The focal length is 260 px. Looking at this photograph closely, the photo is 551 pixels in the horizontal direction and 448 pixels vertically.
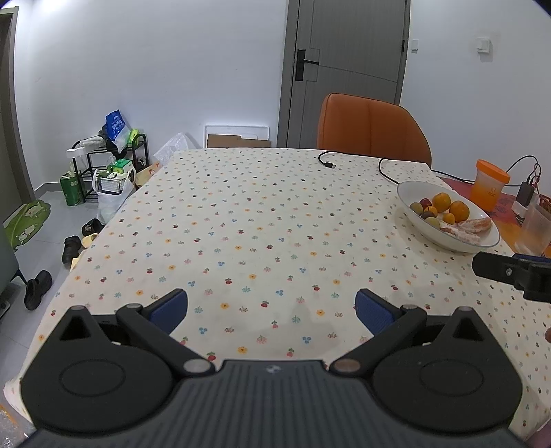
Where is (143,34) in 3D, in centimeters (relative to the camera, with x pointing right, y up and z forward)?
(-92.1, 139.4, 124.4)

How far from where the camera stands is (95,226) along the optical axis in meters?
1.44

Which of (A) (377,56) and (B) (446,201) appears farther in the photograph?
(A) (377,56)

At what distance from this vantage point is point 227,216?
0.36 m

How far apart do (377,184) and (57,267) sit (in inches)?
67.81

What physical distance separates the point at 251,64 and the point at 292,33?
361 millimetres

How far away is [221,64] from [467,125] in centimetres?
154.5

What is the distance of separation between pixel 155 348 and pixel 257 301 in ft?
0.60

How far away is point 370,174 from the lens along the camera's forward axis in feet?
1.76

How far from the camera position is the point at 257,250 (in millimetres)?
303

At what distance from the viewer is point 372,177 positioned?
527 millimetres

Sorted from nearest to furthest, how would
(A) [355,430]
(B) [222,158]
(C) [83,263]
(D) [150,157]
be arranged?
(A) [355,430] → (C) [83,263] → (B) [222,158] → (D) [150,157]

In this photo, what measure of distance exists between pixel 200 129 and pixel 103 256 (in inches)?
65.50

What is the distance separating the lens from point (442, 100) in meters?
1.11

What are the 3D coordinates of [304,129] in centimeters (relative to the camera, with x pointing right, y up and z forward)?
(22.2, 72.1, 172.8)

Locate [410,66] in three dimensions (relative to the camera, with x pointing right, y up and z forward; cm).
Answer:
(96.6, 116.2, 135.5)

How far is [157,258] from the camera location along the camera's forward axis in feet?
0.91

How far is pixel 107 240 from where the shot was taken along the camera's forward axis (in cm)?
29.1

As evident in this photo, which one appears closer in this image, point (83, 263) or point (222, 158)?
point (83, 263)

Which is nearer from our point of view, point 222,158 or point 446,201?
point 446,201

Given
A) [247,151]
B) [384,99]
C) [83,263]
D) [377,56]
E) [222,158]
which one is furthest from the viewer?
[384,99]

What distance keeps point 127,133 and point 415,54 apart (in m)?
2.12

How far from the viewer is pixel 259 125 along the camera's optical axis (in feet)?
5.65
